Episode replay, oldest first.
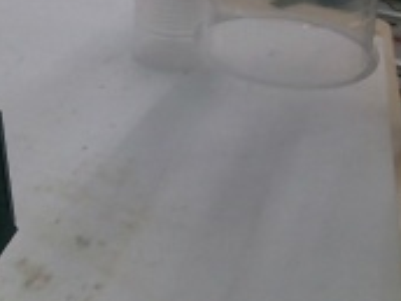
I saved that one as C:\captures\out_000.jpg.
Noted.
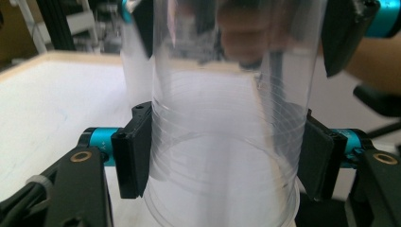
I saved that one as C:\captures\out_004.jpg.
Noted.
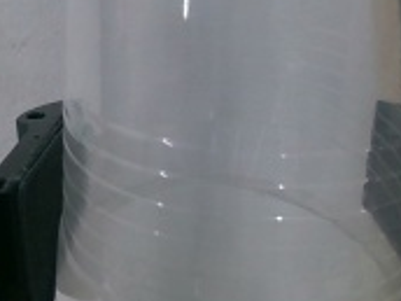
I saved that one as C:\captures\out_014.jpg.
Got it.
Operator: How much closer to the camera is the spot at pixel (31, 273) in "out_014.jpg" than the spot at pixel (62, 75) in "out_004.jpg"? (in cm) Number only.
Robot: 36.2
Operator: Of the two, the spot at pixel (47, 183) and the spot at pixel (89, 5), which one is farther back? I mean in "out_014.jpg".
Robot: spot at pixel (89, 5)
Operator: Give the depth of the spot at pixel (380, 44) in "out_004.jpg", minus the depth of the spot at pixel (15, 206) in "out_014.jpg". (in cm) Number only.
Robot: 17.9
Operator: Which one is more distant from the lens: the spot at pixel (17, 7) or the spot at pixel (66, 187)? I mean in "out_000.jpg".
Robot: spot at pixel (17, 7)
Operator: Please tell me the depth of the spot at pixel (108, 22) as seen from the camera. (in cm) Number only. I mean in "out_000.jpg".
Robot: 51.4
